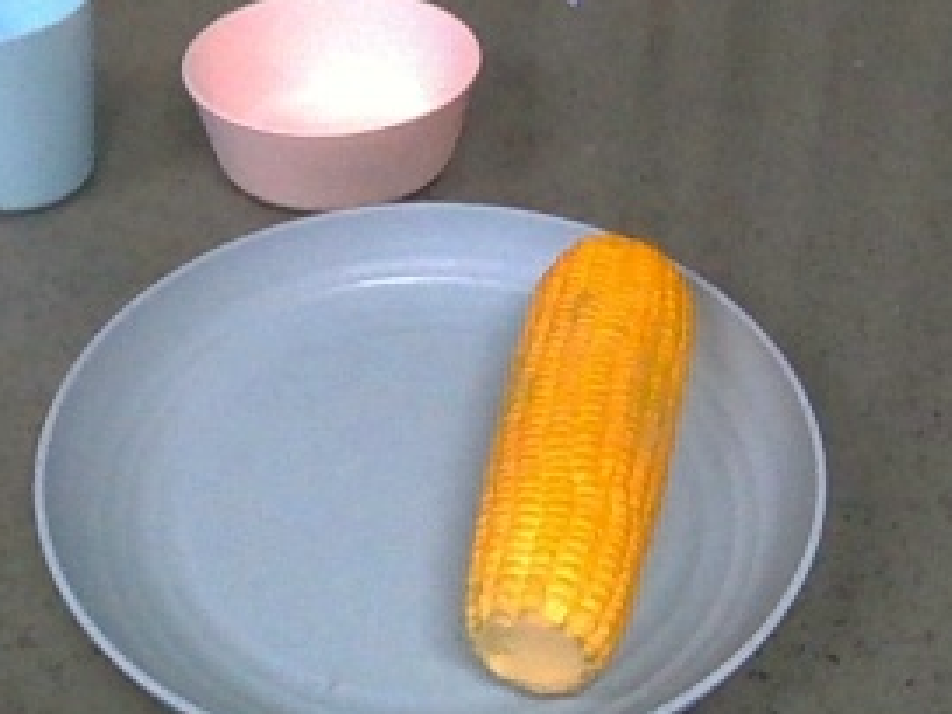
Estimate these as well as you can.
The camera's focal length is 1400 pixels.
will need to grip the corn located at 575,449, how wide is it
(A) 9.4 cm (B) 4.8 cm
B
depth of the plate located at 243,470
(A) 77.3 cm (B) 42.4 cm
B
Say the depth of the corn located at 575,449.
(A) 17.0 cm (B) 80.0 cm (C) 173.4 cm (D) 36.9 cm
D
